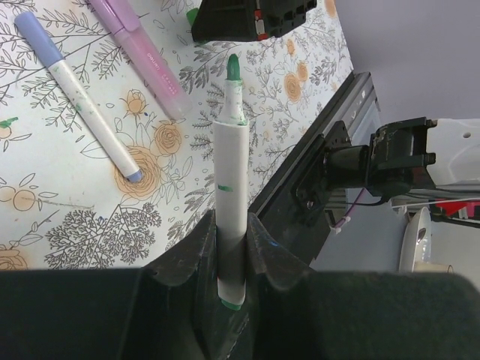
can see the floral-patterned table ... yes
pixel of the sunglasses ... not in frame
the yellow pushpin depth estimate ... not found
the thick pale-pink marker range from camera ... 22.3 centimeters
